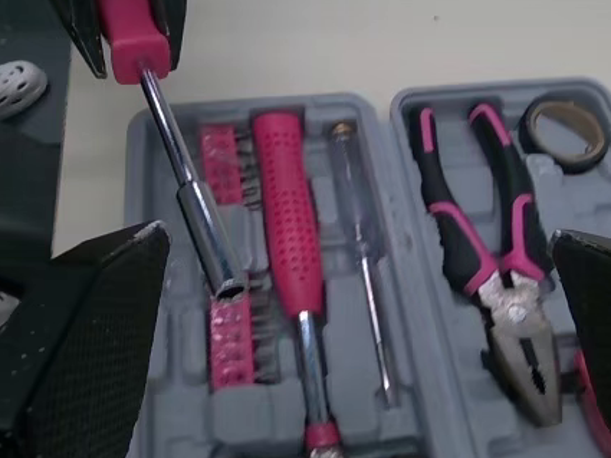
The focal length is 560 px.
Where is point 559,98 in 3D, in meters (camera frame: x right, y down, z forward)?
(0.133, -0.068, 0.287)

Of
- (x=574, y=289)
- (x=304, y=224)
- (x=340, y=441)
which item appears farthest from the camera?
(x=304, y=224)

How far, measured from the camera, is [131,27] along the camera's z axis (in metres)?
0.166

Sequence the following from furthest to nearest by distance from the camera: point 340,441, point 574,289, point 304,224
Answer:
point 304,224
point 340,441
point 574,289

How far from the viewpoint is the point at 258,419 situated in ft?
0.692

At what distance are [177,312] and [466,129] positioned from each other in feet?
0.556

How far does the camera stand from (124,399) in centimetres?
8.2

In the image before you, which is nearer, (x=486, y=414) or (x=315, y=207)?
(x=486, y=414)

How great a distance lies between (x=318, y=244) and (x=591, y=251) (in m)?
0.166

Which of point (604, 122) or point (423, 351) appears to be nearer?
point (423, 351)

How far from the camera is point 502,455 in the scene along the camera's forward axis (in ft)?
0.713

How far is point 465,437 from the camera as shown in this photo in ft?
0.699

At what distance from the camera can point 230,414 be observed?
212 millimetres

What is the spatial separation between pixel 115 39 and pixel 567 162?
0.704ft

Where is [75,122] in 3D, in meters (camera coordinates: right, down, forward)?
(-0.118, -0.054, 0.287)

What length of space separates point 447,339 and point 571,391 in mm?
54

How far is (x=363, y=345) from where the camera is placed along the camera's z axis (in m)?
0.229

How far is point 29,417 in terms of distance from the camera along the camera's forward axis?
0.058 meters

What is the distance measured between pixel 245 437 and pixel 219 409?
0.014 meters

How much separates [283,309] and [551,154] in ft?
0.499

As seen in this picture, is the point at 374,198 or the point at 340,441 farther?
the point at 374,198

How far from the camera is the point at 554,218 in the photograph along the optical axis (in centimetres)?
25.7

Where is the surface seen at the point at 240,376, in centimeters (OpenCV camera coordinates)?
(-2.5, 5.7, 22.0)
